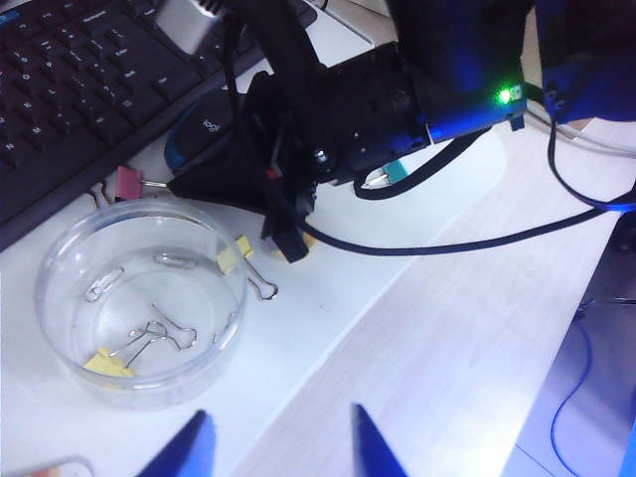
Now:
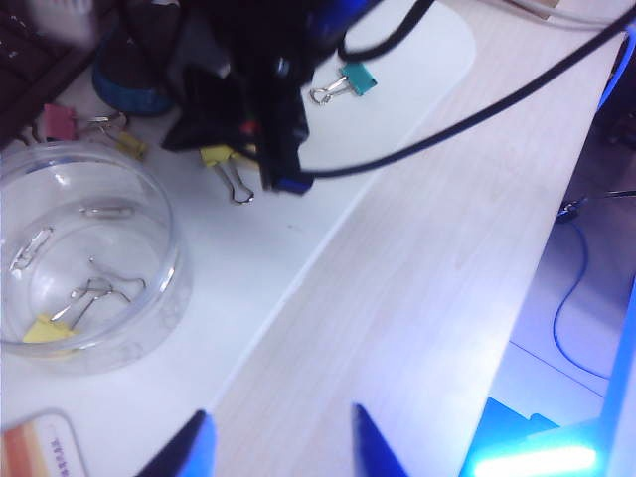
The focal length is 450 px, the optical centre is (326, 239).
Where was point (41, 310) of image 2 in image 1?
[102, 343]
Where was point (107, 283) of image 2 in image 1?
[164, 328]
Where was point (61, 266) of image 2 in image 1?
[125, 307]
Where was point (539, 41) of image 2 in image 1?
[565, 161]
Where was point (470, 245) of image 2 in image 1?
[485, 341]
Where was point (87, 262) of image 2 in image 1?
[150, 306]
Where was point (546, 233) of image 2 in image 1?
[556, 340]
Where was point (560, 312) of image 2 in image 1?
[560, 413]
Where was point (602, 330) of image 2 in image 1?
[599, 439]
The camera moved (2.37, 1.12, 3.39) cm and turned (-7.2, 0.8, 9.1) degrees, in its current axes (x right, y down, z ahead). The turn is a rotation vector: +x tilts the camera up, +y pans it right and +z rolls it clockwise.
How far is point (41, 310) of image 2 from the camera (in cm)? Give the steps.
Match in image 1: (102, 343)
Lens distortion: small
Without the rotation = (102, 343) rotated by (7.2, -0.8, -9.1) degrees = (114, 319)
Disparity in x = 114 - 41 = 73 px
Pixels from centre = 114 - 326 = -212 px
Depth = (focal length × move right - pixels from centre × move ahead) / disparity = (450 × 2.37 - (-212) × 3.39) / 73 = (1066.5 - (-718.68)) / 73 = 1785.18 / 73 = 24.5 cm
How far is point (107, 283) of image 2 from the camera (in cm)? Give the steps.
Match in image 1: (164, 328)
Lens distortion: small
Without the rotation = (164, 328) rotated by (7.2, -0.8, -9.1) degrees = (172, 295)
Disparity in x = 172 - 107 = 65 px
Pixels from centre = 172 - 326 = -154 px
Depth = (focal length × move right - pixels from centre × move ahead) / disparity = (450 × 2.37 - (-154) × 3.39) / 65 = (1066.5 - (-522.06)) / 65 = 1588.56 / 65 = 24.4 cm
